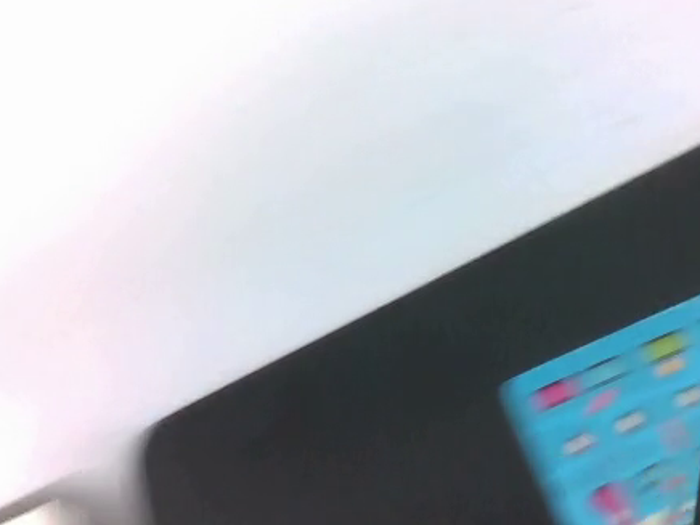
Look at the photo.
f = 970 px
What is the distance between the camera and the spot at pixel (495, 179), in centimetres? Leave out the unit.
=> 62.7
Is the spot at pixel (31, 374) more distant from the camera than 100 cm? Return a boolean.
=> false
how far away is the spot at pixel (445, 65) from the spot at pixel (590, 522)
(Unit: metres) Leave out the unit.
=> 0.275
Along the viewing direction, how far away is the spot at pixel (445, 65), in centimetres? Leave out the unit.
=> 54.1
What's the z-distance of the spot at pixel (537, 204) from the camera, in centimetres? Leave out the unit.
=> 66.0
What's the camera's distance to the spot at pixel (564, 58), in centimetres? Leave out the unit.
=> 56.4
